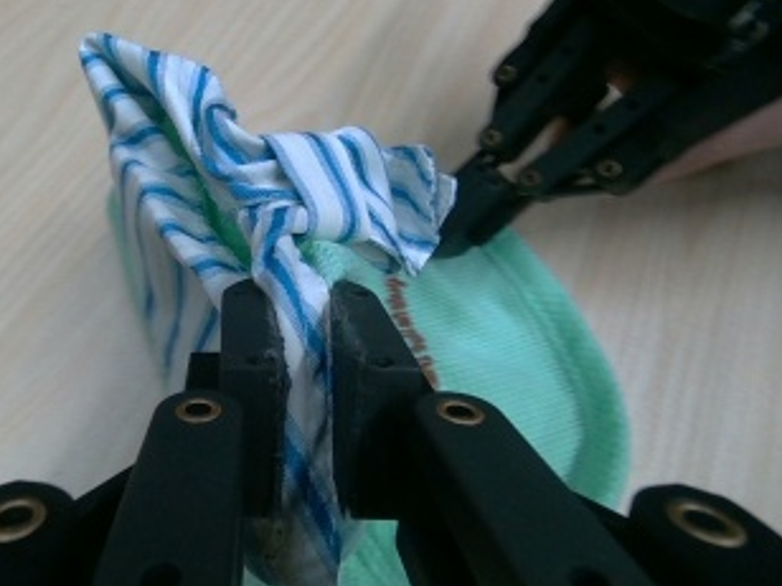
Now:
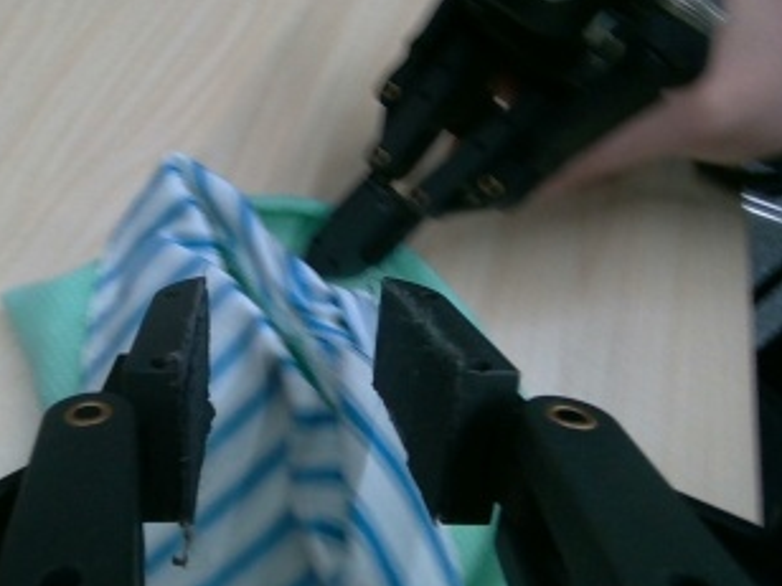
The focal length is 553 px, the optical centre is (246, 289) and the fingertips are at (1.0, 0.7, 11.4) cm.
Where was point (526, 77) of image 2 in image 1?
[656, 63]
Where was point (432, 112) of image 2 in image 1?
[549, 95]
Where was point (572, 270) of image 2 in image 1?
[675, 256]
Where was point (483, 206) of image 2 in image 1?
[596, 190]
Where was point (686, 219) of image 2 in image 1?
out of view
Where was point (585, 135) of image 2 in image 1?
[717, 121]
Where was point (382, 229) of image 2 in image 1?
[488, 210]
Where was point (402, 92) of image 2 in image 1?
[518, 74]
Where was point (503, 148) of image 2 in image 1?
[624, 132]
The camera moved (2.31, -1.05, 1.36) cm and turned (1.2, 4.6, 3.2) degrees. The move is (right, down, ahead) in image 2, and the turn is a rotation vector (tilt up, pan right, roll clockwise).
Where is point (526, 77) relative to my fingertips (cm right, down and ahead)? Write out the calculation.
In image 1: (656, 63)
Lens distortion: small
Corrected for the turn = (656, 63) rotated by (-1.2, -4.6, -3.2) degrees = (576, 68)
Shift in x = 576 − 526 = 50 px
Pixels from centre = 576 − 246 = 330 px
Depth = (focal length × move right − pixels from centre × move ahead) ÷ shift = (553 × 2.31 − 330 × 1.36) ÷ 50 = (1277.43 − 448.8) ÷ 50 = 828.63 ÷ 50 = 16.6 cm
Right of the camera = (x − centre x) × depth ÷ focal length = (526 − 246) × 16.6 ÷ 553 = 8.4 cm
Down from the camera = (y − centre y) × depth ÷ focal length = (77 − 289) × 16.6 ÷ 553 = -6.4 cm
Offset = (right, down, depth) − fingertips = (8.4, -6.4, 16.6) − (1.0, 0.7, 11.4) = (7.4, -7.1, 5.2) cm
Would closing now pinch that exact spot? no
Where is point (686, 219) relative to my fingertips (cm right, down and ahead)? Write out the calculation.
In image 1: out of view, so can't triangulate
Depth by eye ≈ 24.7 cm
Right of the camera ≈ 19.9 cm
Down from the camera ≈ -3.2 cm
Offset = (right, down, depth) − fingertips = (19.9, -3.2, 24.7) − (1.0, 0.7, 11.4) = (18.9, -3.9, 13.3) cm
Would closing now pinch that exact spot? no
